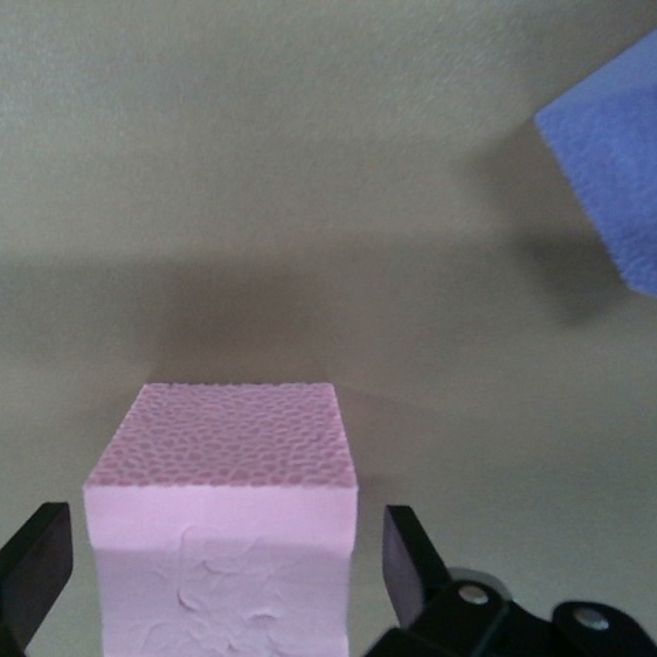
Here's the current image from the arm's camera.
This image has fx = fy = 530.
If this photo were turned upside down, which would then appear higher in it: the purple block @ column 619, row 130 or the pink block @ column 221, row 489? Answer: the pink block
If you removed whichever of the purple block @ column 619, row 130 or the pink block @ column 221, row 489 is further left in the image, which would remain? Answer: the purple block
If the gripper were directly over the purple block @ column 619, row 130 but should be over the pink block @ column 221, row 489, which way should it shift to correct the error, left or right? Answer: left
Viewing this photo on a small screen that starts at the top and scrolls down, which of the purple block @ column 619, row 130 or the pink block @ column 221, row 489 comes into view first? Answer: the purple block
